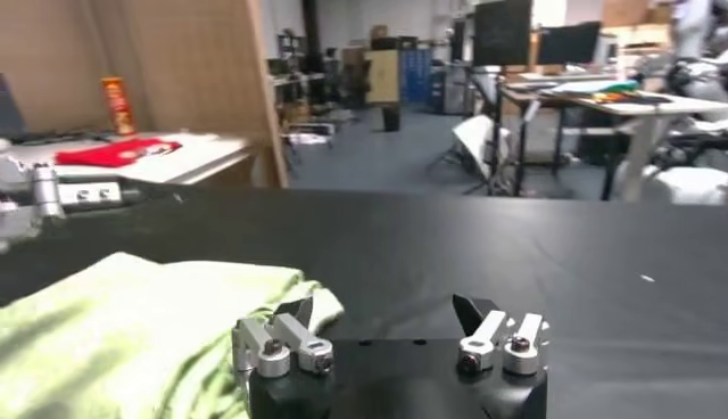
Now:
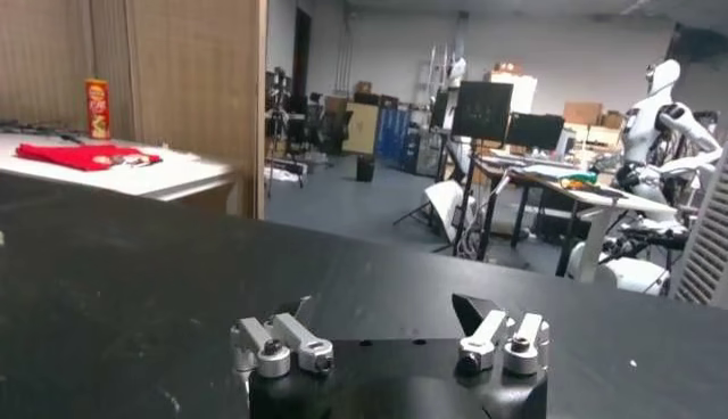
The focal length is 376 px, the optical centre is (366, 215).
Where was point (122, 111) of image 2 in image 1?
[142, 103]
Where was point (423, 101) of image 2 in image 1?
[442, 35]
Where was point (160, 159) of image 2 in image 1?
[180, 145]
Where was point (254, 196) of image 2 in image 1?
[276, 165]
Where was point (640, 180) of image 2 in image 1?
[692, 78]
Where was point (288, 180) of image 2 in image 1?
[316, 142]
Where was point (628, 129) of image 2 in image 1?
[677, 21]
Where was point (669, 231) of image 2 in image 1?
[724, 131]
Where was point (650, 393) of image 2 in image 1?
[657, 305]
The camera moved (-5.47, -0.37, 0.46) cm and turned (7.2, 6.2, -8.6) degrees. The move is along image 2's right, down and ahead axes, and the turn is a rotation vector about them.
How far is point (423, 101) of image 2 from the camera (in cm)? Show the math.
Match in image 1: (442, 35)
Lens distortion: small
Corrected for the turn = (442, 35) rotated by (-7.2, -6.2, 8.6) degrees = (419, 102)
Parallax in x = 419 - 423 = -4 px, too small to triangulate
Estimated depth ≈ 750.8 cm
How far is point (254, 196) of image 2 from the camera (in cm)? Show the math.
Match in image 1: (276, 165)
Lens distortion: small
Corrected for the turn = (276, 165) rotated by (-7.2, -6.2, 8.6) degrees = (238, 195)
Parallax in x = 238 - 254 = -16 px
Pixels from centre = 238 - 366 = -128 px
Depth = (focal length × move right - pixels from centre × move ahead) / parallax = (376 × (-5.47) - (-128) × 0.46) / (-16) = (-2056.72 - (-58.88)) / (-16) = -1997.84 / (-16) = 124.9 cm
